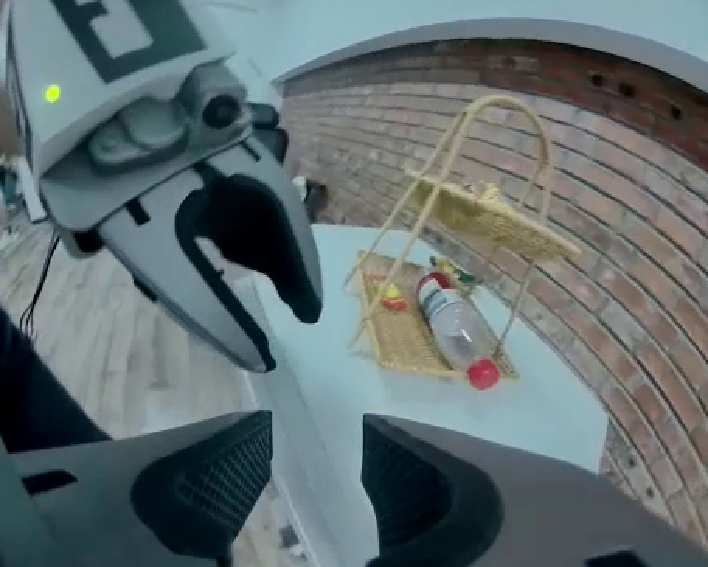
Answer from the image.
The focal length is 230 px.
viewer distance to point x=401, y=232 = 32.9 in
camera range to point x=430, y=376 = 12.2 in
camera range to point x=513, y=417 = 11.4 in
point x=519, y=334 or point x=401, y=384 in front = point x=401, y=384
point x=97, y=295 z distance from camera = 36.6 in
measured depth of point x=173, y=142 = 2.9 in
